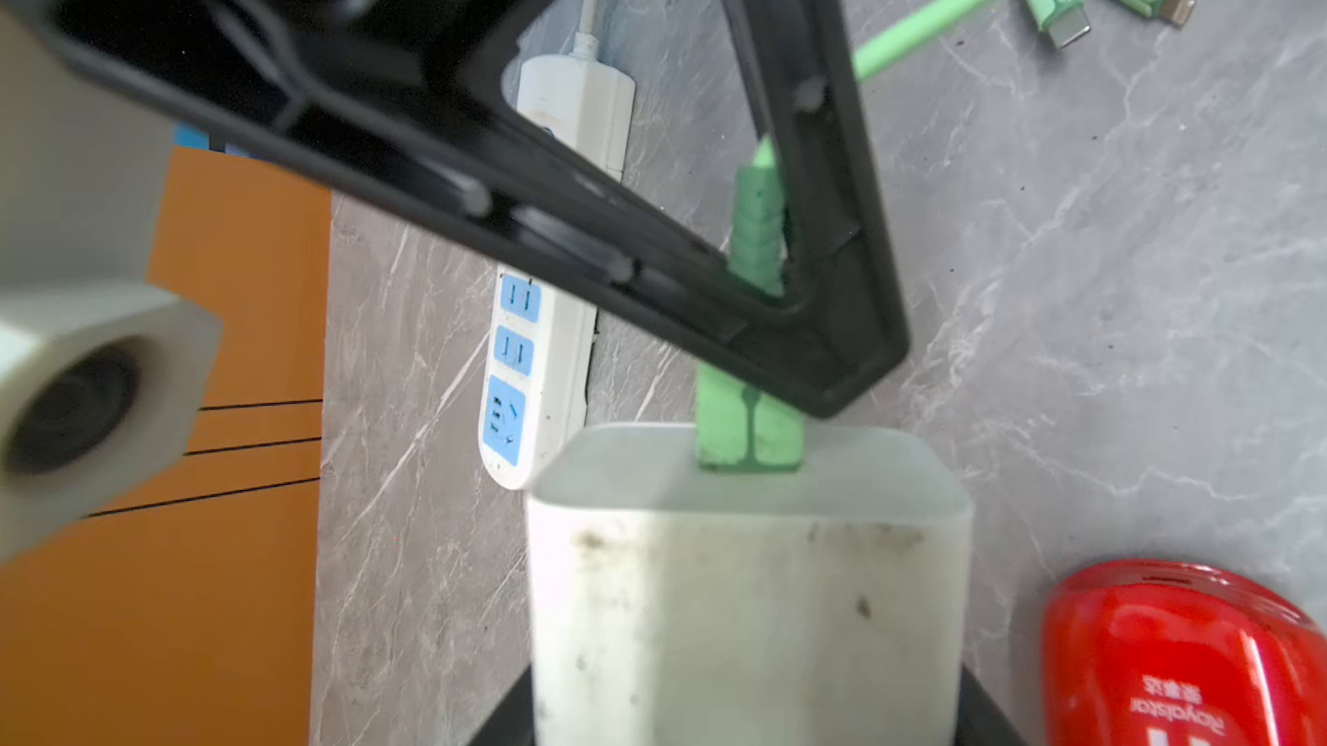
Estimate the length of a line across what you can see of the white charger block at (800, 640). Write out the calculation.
Physical span ≈ 5.0 cm
Edges: (532, 640), (962, 640)
Apparent span = 962 - 532 = 430 px
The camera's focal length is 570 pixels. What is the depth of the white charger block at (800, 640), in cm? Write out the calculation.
Distance from the camera = focal length · physical span / apparent span = 570 · 5.0 / 430 = 6.6 cm
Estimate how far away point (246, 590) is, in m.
0.519
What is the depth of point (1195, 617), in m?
0.117
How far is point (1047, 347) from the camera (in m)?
0.156
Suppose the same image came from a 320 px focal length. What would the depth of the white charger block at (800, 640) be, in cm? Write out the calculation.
Distance from the camera = focal length · physical span / apparent span = 320 · 5.0 / 430 = 3.7 cm
